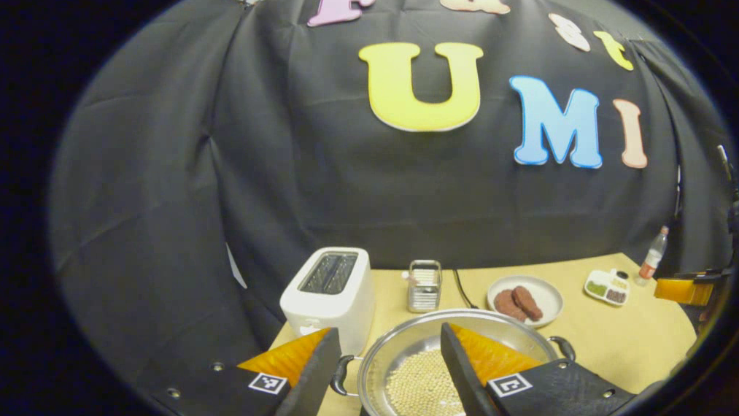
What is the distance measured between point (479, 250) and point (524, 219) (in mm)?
189

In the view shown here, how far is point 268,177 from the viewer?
709 mm

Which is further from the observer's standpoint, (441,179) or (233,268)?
(233,268)

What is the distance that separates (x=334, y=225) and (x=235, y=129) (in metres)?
0.516

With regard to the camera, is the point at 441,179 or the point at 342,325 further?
the point at 441,179

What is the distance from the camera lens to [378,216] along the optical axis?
0.699 m

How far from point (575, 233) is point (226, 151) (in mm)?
1294

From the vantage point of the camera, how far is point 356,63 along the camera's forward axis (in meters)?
0.561

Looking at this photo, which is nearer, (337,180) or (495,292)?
(495,292)

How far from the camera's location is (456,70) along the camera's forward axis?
1.691 ft

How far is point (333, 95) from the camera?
60.1 cm

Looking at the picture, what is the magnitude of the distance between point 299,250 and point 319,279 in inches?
14.45

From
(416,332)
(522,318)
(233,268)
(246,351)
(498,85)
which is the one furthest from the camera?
(233,268)

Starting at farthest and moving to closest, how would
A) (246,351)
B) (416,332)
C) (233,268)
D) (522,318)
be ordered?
(233,268) > (246,351) > (522,318) > (416,332)

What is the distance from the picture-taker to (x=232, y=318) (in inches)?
24.71

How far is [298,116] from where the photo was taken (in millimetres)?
635

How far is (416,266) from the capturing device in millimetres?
618

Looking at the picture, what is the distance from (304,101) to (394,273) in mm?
672

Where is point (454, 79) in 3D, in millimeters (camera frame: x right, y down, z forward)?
(222, -410, 526)

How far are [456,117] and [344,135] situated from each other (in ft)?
1.038

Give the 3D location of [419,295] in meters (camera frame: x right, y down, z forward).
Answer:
(0.121, 0.244, 0.528)

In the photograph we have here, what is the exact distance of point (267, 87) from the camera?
0.615m

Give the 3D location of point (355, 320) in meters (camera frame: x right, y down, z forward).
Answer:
(-0.029, 0.220, 0.363)
